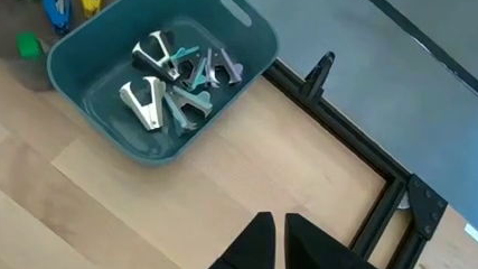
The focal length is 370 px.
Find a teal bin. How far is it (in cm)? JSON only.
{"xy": [185, 3], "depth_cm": 41.8}
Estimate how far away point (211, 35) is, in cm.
43.9
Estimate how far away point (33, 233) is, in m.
0.348
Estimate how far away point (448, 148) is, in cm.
161.9
